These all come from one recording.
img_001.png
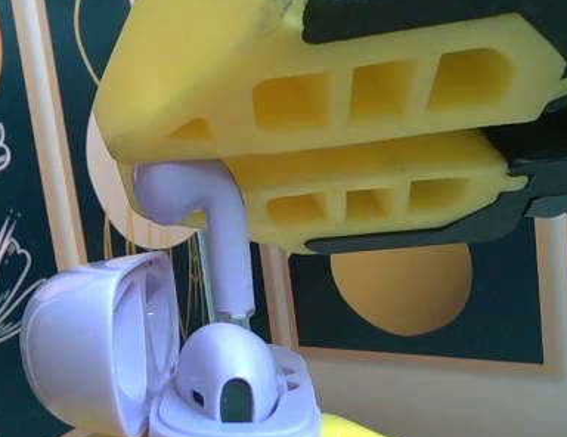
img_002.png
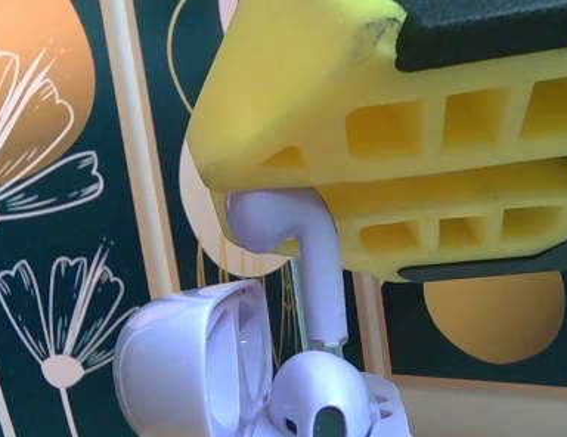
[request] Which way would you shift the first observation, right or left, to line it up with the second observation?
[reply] right
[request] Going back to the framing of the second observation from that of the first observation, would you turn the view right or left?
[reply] left
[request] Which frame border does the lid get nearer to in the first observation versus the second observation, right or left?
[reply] left
